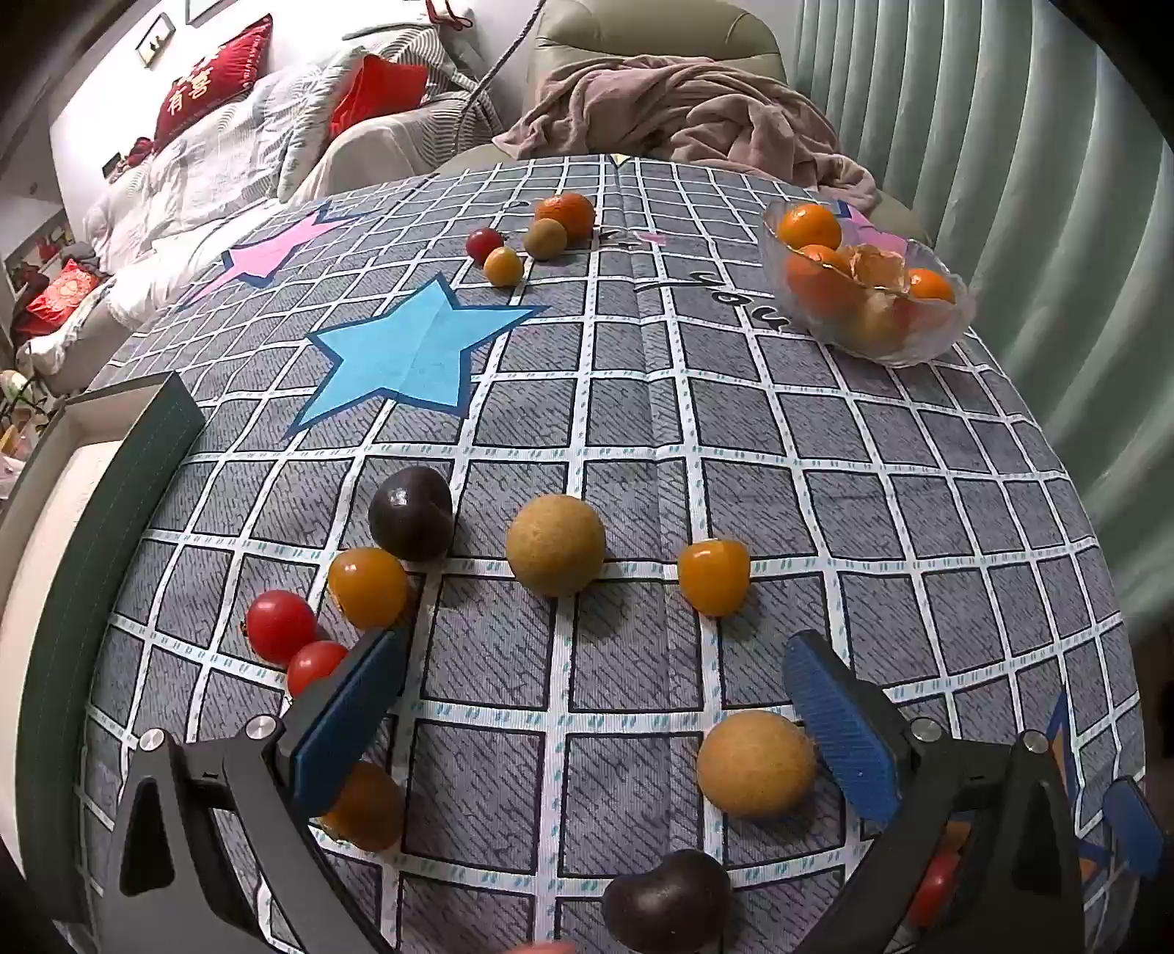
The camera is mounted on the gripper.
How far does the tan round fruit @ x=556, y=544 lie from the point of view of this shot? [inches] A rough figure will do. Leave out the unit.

4

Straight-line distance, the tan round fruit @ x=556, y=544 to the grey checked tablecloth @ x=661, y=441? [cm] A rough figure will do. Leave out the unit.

6

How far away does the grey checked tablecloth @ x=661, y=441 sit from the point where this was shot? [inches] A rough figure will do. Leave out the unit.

6

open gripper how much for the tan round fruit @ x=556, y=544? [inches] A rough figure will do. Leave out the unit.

1

